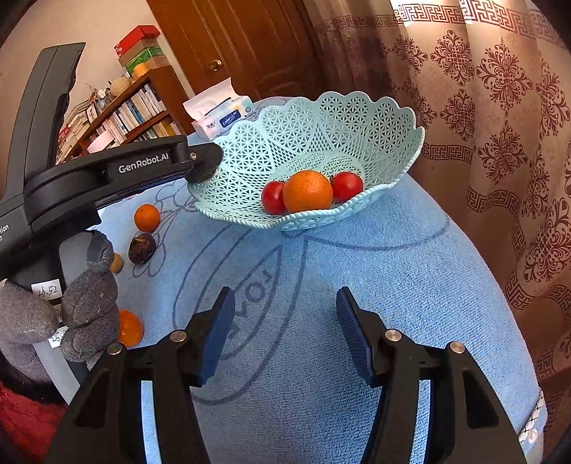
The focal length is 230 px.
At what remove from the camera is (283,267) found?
0.165 meters

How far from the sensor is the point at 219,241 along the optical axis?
21.1 centimetres

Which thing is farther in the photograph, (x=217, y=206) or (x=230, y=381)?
(x=217, y=206)

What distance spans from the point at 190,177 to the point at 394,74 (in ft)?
2.763

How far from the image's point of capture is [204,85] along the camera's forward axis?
1077mm

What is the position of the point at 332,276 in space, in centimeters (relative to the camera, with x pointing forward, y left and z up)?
(14.5, -3.1, -2.9)

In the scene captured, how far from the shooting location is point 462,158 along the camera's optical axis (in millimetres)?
478

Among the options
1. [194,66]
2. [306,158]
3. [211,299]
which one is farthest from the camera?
[194,66]

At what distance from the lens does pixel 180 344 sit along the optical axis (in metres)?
0.067

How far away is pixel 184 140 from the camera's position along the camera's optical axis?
0.099 metres

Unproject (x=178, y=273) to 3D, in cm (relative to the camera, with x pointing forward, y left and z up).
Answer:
(20.2, 10.5, -4.0)

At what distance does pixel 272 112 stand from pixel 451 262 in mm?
255

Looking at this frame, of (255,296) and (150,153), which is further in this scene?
(255,296)

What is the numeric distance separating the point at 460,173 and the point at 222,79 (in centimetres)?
125.2

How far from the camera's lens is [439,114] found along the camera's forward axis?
43.0 centimetres

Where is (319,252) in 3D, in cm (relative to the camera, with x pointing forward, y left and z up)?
(16.2, -2.4, -1.5)

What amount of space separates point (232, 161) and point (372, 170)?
0.151m

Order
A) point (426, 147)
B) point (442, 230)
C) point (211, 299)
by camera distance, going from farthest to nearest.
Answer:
point (426, 147)
point (211, 299)
point (442, 230)

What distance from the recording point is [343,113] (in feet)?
0.786

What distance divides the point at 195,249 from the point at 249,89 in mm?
1233

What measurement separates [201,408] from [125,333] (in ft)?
0.316

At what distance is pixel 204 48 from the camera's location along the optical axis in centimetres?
90.7

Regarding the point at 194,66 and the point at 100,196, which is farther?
the point at 194,66
